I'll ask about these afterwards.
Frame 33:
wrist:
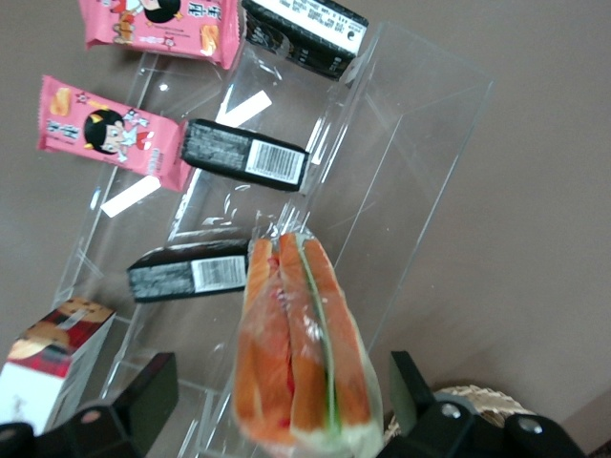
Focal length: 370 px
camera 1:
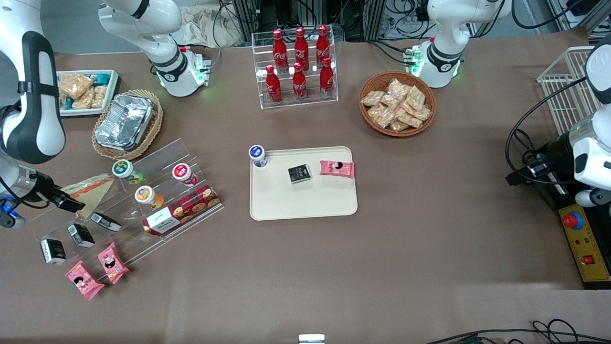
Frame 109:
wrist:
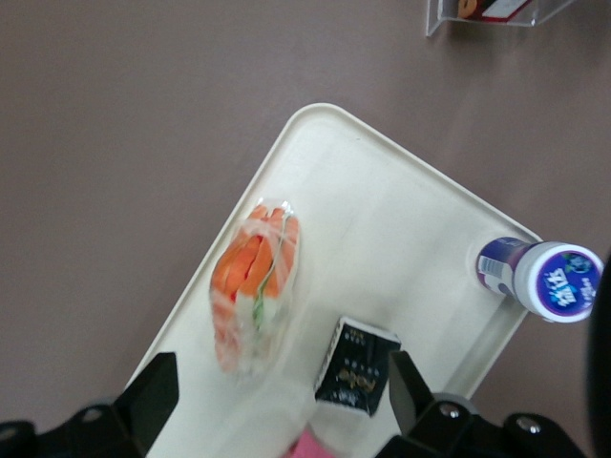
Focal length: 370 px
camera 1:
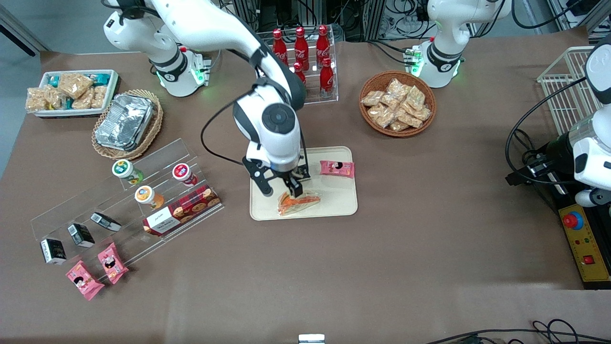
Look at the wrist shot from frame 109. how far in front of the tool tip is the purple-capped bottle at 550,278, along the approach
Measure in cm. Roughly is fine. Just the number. 9
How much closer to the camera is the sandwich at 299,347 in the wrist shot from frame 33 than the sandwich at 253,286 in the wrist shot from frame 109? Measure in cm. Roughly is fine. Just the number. 8
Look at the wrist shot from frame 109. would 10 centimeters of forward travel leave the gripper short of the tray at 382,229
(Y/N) Y
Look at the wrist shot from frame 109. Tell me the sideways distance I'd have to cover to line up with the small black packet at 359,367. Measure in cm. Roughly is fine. right: 5
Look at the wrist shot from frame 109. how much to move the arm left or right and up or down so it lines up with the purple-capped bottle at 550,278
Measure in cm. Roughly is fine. right: 17; up: 1
